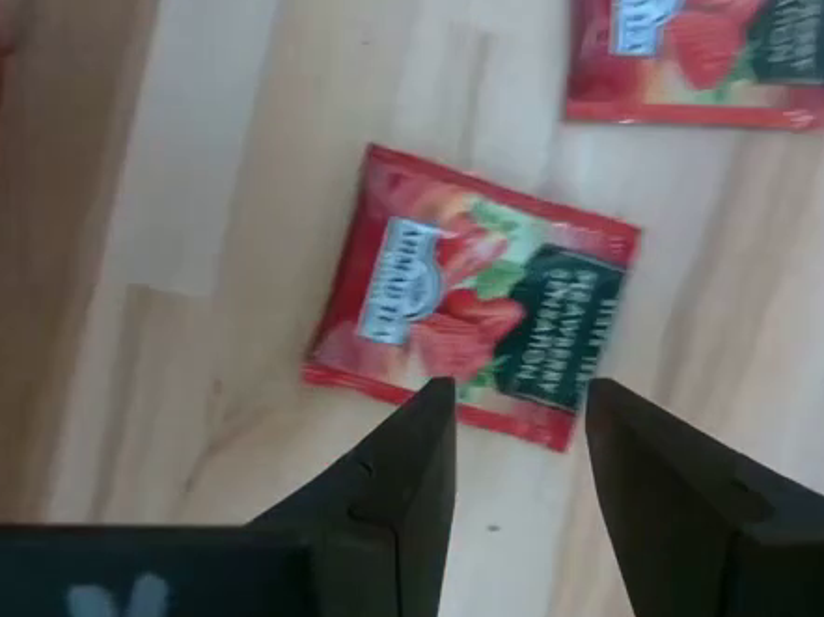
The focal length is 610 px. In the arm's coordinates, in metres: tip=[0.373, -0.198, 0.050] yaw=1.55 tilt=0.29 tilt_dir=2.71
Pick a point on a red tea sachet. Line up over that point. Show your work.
Red tea sachet: pixel (472, 325)
Where the gripper would land: (481, 346)
Offset right in the image ≈ -0.002 m
Offset up in the image ≈ 0.005 m
Image right, in the arm's axes = (cos(yaw), sin(yaw)) = (cos(1.55), sin(1.55)) = (0.021, 1.000)
Image up, in the arm's axes = (-sin(yaw), cos(yaw)) = (-1.000, 0.021)
Move = offset right · image right + offset up · image up = -0.002 · (0.021, 1.000) + 0.005 · (-1.000, 0.021) = (-0.005, -0.002) m
Goal = tip + move = (0.373, -0.198) + (-0.005, -0.002) = (0.368, -0.200) m
Length of the move = √((-0.005)² + (-0.002)²) = 0.005 m
Lined up before the move (within 0.02 m)? 0.005 < 0.02, so yes
